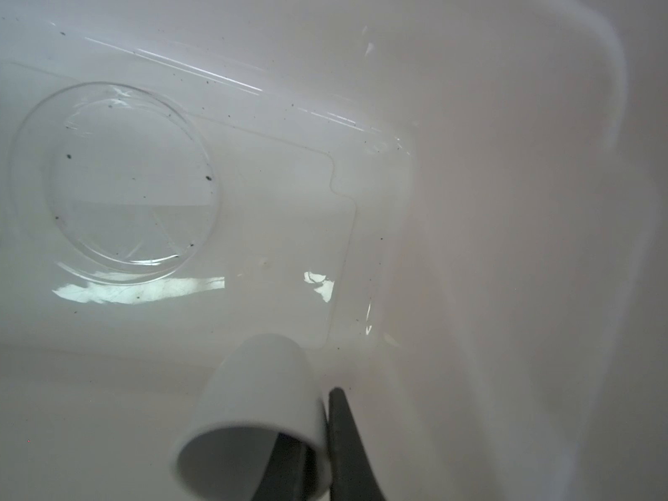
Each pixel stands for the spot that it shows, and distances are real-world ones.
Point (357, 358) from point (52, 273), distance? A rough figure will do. Roughly 0.19 m.
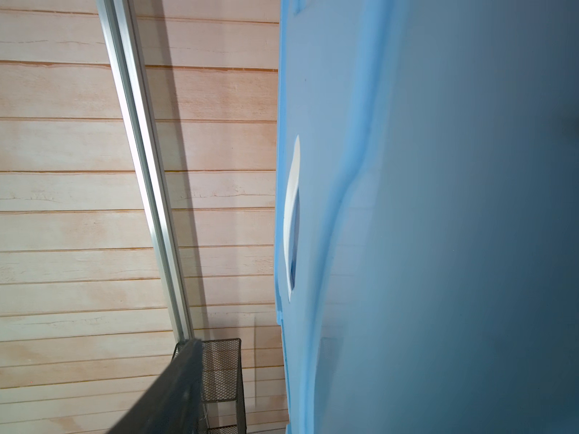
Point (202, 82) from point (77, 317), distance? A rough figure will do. Roughly 0.52 m.
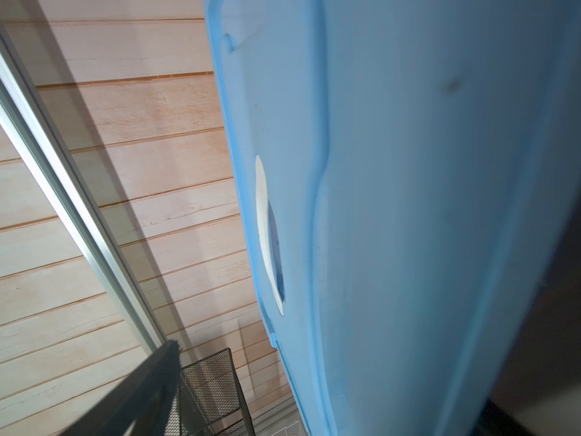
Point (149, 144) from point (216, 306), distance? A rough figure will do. Roughly 0.32 m.
